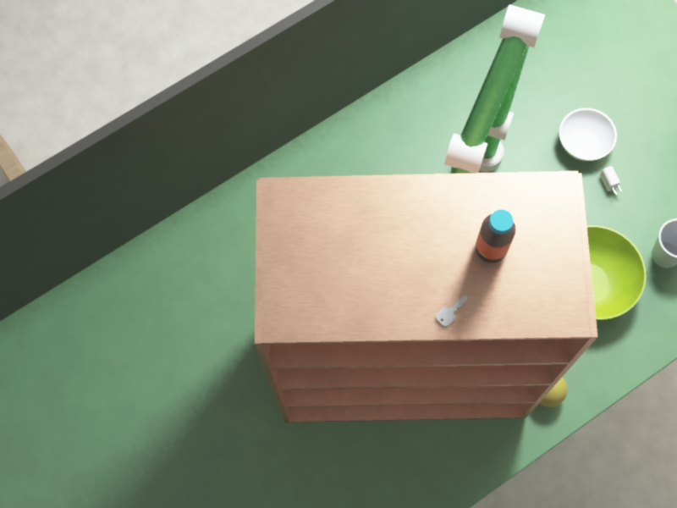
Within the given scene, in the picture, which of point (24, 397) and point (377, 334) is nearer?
point (377, 334)

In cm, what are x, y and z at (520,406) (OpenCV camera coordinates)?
(34.8, 29.3, 196.9)

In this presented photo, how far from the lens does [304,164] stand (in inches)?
84.70

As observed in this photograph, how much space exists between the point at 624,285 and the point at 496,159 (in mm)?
360

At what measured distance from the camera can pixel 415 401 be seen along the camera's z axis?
1.822 metres

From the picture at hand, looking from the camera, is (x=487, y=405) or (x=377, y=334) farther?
(x=487, y=405)

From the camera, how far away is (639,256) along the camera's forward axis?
200.1 cm

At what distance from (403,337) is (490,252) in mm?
164

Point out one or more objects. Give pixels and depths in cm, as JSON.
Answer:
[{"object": "bowl", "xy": [587, 134], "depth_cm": 215.9}, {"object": "bottle", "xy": [495, 236], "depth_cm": 134.2}]

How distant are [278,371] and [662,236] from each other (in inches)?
33.71

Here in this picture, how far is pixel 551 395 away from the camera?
6.304ft

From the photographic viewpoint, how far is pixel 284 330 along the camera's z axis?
4.574ft

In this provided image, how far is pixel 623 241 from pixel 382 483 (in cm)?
66.6

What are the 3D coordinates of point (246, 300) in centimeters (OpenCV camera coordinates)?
(-18.4, 9.2, 205.7)

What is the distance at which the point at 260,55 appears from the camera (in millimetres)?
1795

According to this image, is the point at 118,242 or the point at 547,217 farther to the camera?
the point at 118,242

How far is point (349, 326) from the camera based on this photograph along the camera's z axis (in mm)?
1395

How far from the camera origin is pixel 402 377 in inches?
66.19
